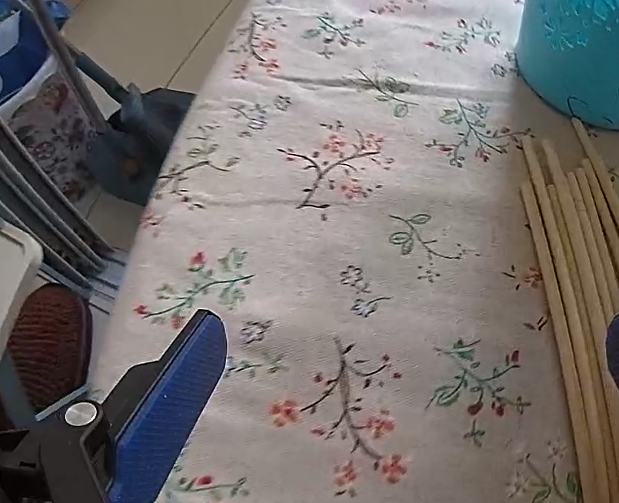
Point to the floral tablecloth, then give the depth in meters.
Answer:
(341, 67), 0.257 meters

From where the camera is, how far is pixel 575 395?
0.539 ft

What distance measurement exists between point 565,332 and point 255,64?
21.9cm

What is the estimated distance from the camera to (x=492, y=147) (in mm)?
225

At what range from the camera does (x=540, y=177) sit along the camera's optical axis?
0.213 m

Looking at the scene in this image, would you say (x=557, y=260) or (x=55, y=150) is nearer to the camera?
(x=557, y=260)

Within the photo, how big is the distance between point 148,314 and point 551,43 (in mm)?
234

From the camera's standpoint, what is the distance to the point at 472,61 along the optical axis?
25.3 centimetres

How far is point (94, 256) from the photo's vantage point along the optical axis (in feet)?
2.227

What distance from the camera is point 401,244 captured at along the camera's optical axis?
0.675 feet

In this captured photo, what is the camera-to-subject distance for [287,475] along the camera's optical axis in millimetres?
165

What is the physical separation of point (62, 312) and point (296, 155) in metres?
0.352

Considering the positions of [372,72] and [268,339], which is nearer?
[268,339]

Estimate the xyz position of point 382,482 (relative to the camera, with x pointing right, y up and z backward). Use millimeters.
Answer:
(23, -87, -161)

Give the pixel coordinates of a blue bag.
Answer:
[2, 51]

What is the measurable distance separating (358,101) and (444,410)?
0.162 metres

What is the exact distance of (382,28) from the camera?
269 mm

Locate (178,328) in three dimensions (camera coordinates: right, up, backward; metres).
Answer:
(-0.056, -0.033, -0.194)

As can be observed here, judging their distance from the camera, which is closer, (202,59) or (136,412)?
(136,412)
